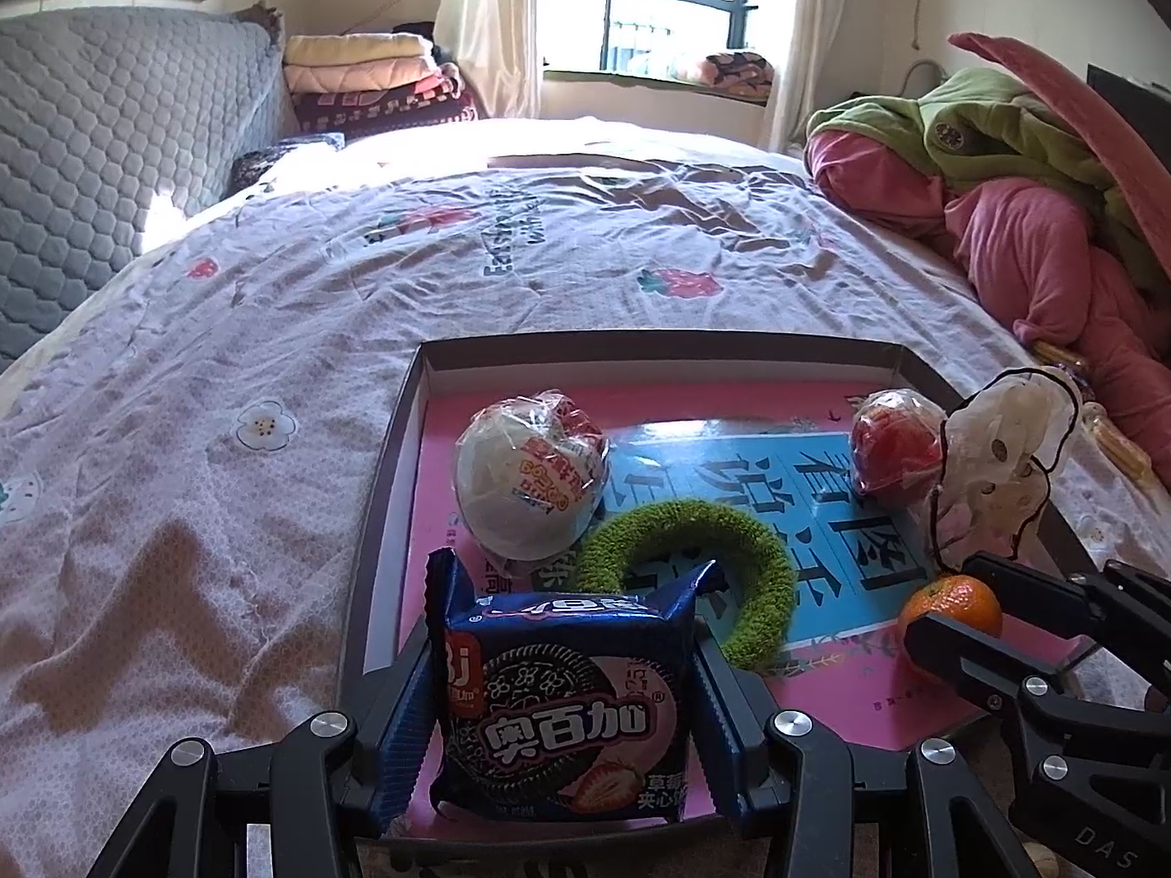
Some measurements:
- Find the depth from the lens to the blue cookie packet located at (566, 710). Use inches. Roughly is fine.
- Its depth is about 4 in.
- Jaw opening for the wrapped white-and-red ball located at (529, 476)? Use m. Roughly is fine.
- I'd put it at 0.05 m.
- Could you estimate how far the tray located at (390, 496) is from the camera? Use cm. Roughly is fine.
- Depth: 18 cm.
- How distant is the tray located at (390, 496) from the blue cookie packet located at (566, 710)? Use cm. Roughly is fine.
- I get 12 cm.
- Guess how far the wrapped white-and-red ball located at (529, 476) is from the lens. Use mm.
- The depth is 154 mm.
